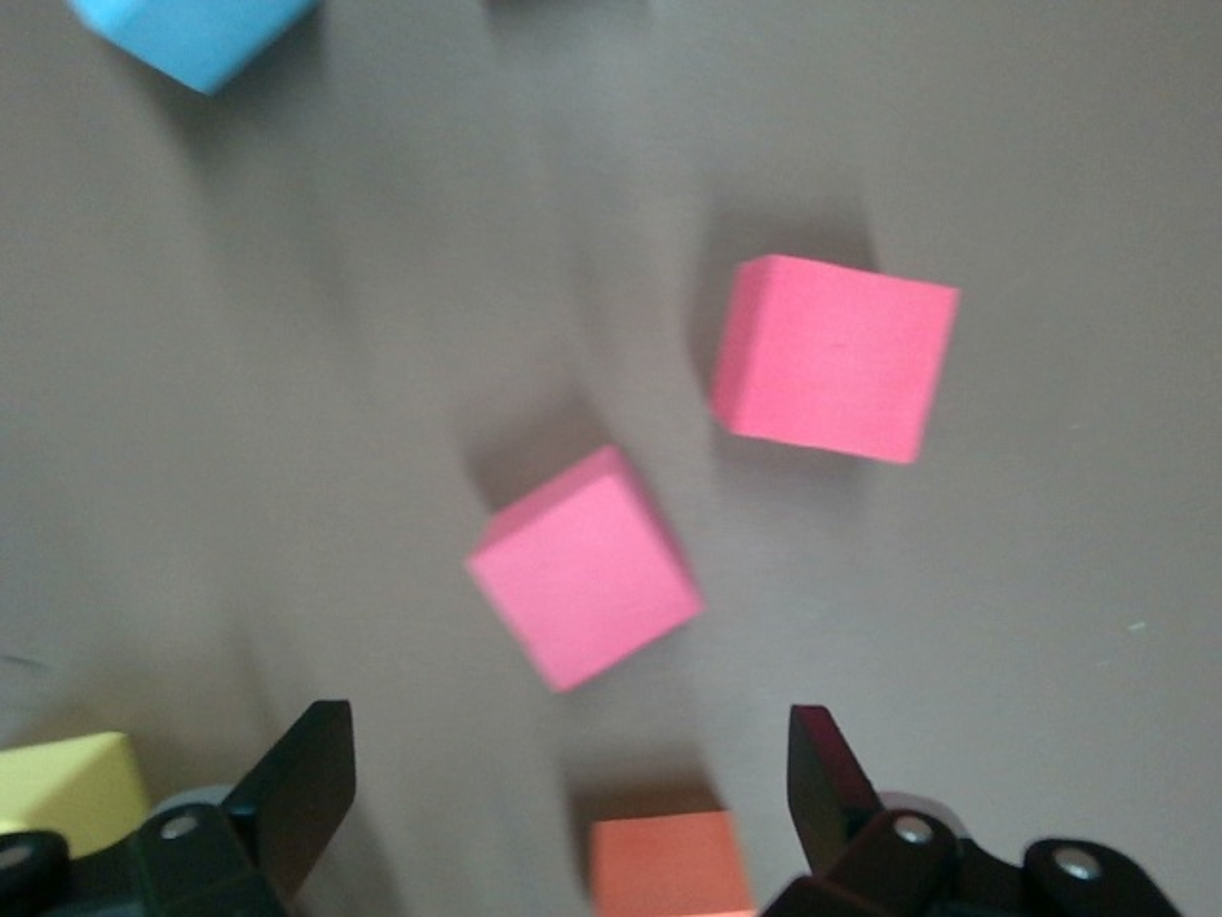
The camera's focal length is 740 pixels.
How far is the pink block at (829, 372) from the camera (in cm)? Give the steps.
Real size ≈ 5.8 cm
Endpoints: (815, 447), (849, 270)
Size in the image = √((849 − 815)² + (447 − 270)²) = 180 px
Distance from the camera = focal length × real size ÷ size in the image = 740 × 5.8 ÷ 180 = 23.8 cm
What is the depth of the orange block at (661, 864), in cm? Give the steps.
Real size ≈ 6.4 cm
Endpoints: (592, 864), (741, 864)
Size in the image = 741 − 592 = 149 px
Distance from the camera = focal length × real size ÷ size in the image = 740 × 6.4 ÷ 149 = 31.8 cm
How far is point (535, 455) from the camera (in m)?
0.307
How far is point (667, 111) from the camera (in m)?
0.281
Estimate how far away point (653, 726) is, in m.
0.332
